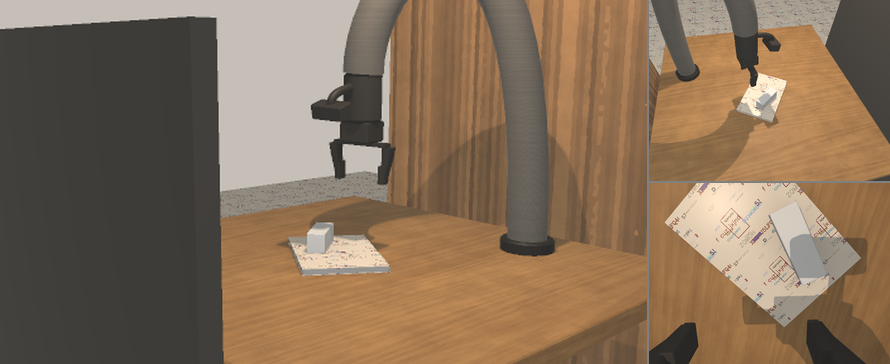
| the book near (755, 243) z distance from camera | 21.2 centimetres |
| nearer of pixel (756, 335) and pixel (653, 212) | pixel (653, 212) |
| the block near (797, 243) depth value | 18.1 centimetres |
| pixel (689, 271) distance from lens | 22.8 centimetres |
